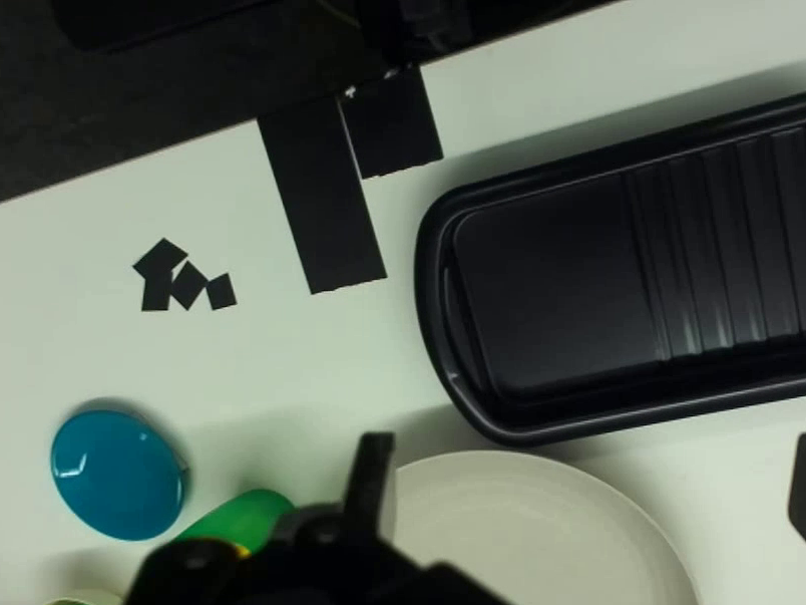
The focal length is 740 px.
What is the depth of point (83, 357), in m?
0.487
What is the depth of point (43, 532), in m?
0.538
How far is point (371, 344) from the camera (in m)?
0.452
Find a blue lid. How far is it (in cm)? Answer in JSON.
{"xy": [116, 465], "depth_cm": 50.2}
